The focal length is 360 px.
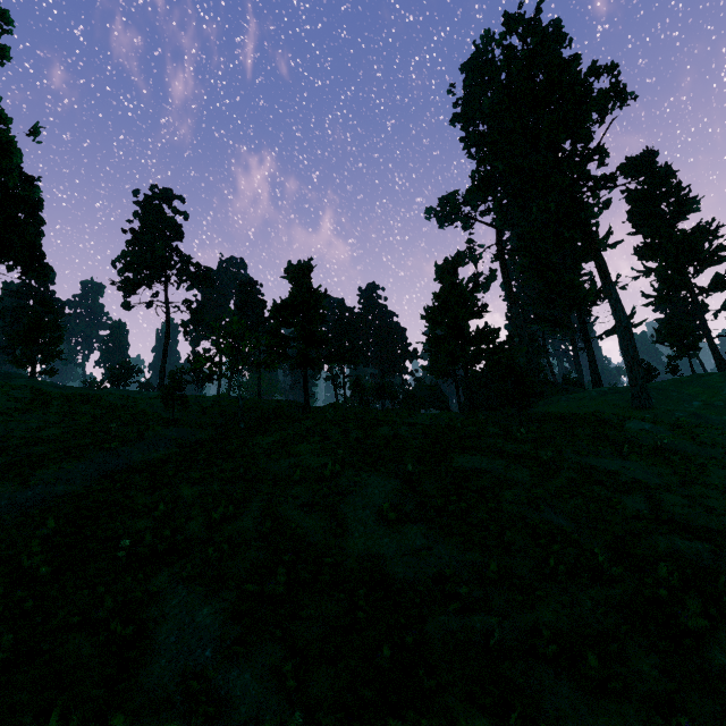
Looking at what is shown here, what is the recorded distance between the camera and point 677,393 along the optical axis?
38.7 metres

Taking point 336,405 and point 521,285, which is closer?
point 336,405

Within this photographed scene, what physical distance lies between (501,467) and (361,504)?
7.37 m

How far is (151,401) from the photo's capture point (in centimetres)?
3172

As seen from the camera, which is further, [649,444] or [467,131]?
[467,131]

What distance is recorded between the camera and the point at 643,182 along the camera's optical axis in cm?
6141

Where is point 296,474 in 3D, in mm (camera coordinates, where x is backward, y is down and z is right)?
(-13469, 4146, -2462)

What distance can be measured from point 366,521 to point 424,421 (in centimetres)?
1447

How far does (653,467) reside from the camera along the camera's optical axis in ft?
64.3

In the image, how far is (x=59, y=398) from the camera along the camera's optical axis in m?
27.0

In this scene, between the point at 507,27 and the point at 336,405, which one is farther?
the point at 507,27

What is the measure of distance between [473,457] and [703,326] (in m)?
59.1

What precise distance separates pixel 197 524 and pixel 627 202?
3069 inches

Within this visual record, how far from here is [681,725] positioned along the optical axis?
18.9 ft

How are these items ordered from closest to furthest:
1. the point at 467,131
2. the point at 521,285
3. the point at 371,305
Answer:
the point at 467,131 < the point at 371,305 < the point at 521,285

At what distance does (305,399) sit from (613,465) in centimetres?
2128

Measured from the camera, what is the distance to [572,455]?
58.9 feet

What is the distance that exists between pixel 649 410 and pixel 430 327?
20.7 meters

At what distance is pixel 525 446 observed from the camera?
18750 millimetres

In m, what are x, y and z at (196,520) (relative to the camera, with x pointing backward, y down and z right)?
(-10.91, 4.72, -5.00)

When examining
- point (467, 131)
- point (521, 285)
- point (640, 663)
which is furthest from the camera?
point (521, 285)

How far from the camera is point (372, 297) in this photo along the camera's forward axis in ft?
235

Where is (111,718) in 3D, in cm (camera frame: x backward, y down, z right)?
(-547, 536, -379)
